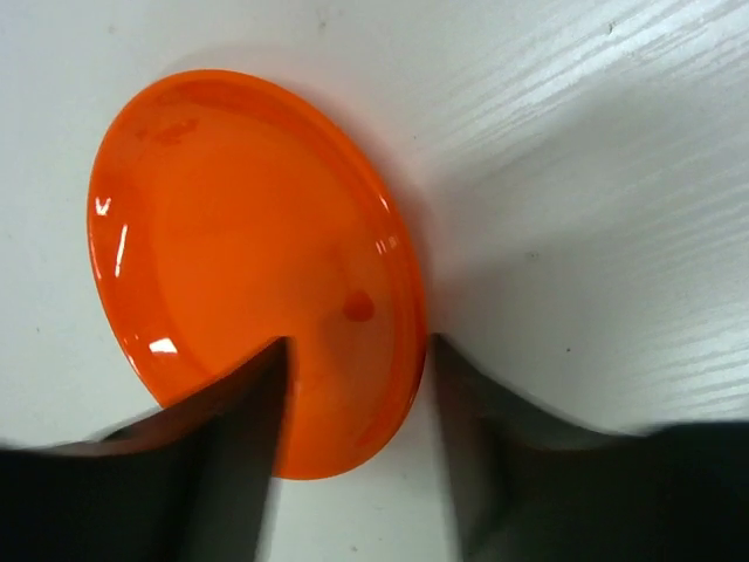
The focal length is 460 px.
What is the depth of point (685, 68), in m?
0.10
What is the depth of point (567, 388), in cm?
13.7
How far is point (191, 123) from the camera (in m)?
0.15
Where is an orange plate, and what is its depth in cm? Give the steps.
Location: (246, 227)
Opposite edges: (160, 80), (353, 466)
Size in the image = √((353 - 160)² + (466 - 80)²) = 432 px
True size ≈ 14.6 cm
Depth = focal length · true size / size in the image = 460 · 14.6 / 432 = 15.5 cm
